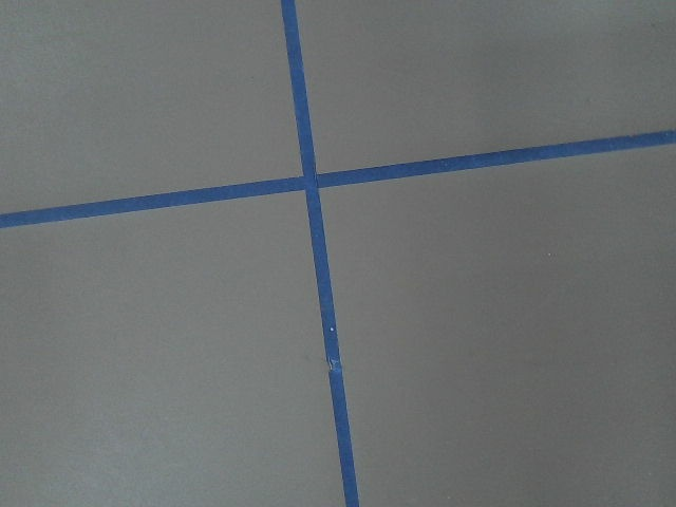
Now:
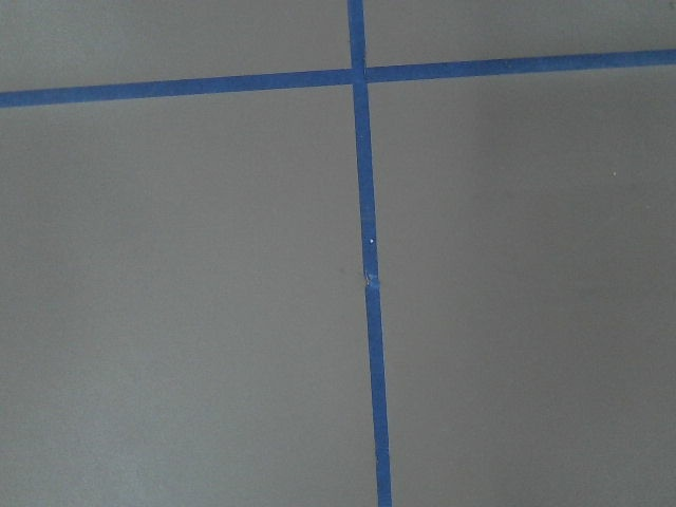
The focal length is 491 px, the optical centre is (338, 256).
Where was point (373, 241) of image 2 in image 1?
[333, 329]
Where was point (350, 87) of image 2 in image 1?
[303, 192]
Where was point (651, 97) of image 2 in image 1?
[576, 184]
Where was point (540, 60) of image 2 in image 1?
[472, 158]
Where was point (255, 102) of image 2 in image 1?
[218, 211]
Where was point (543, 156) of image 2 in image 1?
[482, 243]
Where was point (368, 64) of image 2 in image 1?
[318, 172]
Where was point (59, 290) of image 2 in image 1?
[47, 392]
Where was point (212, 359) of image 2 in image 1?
[191, 447]
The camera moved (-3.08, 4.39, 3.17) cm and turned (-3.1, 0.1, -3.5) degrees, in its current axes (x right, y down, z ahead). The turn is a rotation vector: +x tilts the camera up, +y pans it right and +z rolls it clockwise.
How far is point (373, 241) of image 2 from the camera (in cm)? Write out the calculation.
Match in image 1: (333, 329)
Lens distortion: small
With the camera's turn undone = (333, 329) rotated by (3.1, -0.1, 3.5) degrees = (329, 302)
Disparity in y = 302 - 241 = 61 px
Pixels from centre = 302 - 256 = 46 px
Depth = (focal length * move down - pixels from centre * move ahead) / disparity = (491 * 4.39 - 46 * 3.17) / 61 = (2155.49 - 145.82) / 61 = 2009.67 / 61 = 32.9 cm
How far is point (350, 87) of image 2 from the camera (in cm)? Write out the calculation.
Match in image 1: (303, 192)
Lens distortion: small
With the camera's turn undone = (303, 192) rotated by (3.1, -0.1, 3.5) degrees = (307, 163)
Disparity in y = 163 - 87 = 76 px
Pixels from centre = 163 - 256 = -93 px
Depth = (focal length * move down - pixels from centre * move ahead) / disparity = (491 * 4.39 - (-93) * 3.17) / 76 = (2155.49 - (-294.81)) / 76 = 2450.3 / 76 = 32.2 cm
